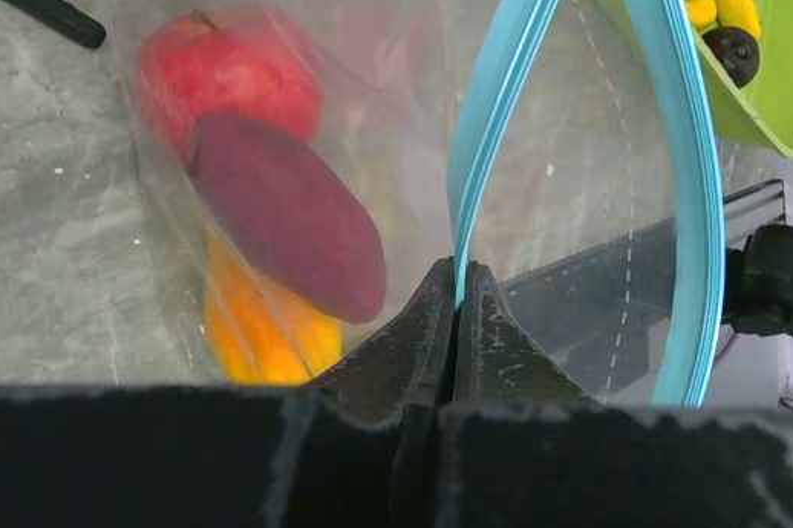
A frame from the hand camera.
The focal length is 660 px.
How far am I from the teal zipper seen at (521, 55), measured at the fingertips? A rough figure will do.
around 53 mm
Please estimate the fingertips' distance from the red apple seen at (222, 78). A rough figure will do.
around 179 mm
How far left/right must the TCP travel to sit in line with the orange seen at (248, 323)? A rough figure will do.
105 mm left
